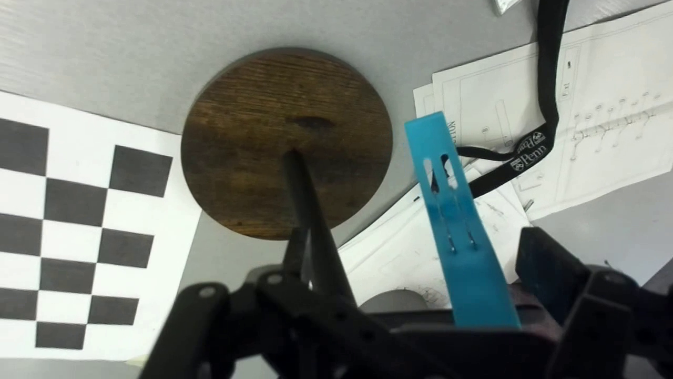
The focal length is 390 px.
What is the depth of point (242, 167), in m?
0.294
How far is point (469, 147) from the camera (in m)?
0.347
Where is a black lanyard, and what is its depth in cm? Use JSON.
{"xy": [549, 78], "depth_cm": 32.7}
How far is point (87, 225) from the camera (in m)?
0.309
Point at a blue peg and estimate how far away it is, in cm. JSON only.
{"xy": [465, 252], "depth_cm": 15.9}
